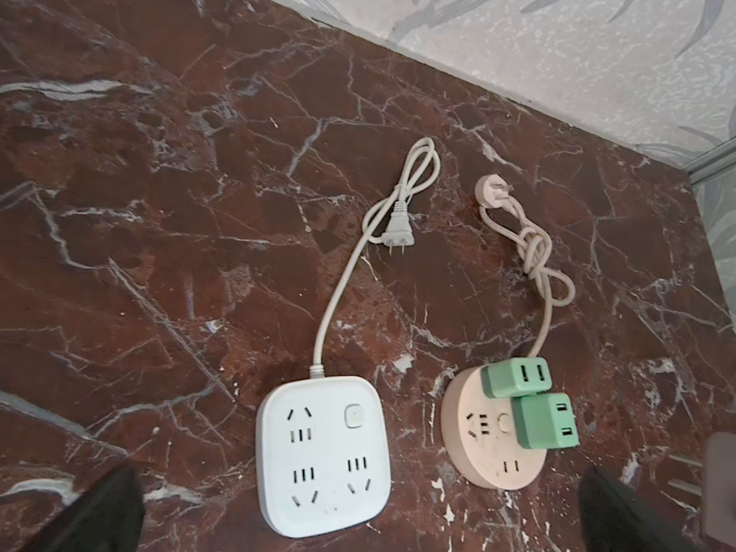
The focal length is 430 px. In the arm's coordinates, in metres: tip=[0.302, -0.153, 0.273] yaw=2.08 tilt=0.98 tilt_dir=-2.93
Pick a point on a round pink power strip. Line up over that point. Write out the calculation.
Round pink power strip: at (489, 444)
Where the gripper would land: (213, 480)
Gap right in the image ≈ 0.225 m
Gap up in the image ≈ 0.024 m
Image right, in the arm's axes = (cos(yaw), sin(yaw)) = (cos(2.08), sin(2.08)) = (-0.487, 0.873)
Image up, in the arm's axes = (-sin(yaw), cos(yaw)) = (-0.873, -0.487)
Move = gap right × image right + gap up × image up = 0.225 × (-0.487, 0.873) + 0.024 × (-0.873, -0.487) = (-0.131, 0.185) m
Goal = tip + move = (0.302, -0.153) + (-0.131, 0.185) = (0.171, 0.032) m
Length of the move = √((-0.131)² + 0.185²) = 0.227 m
Lined up before the move (within 0.02 m)? 0.227 ≥ 0.02, so no
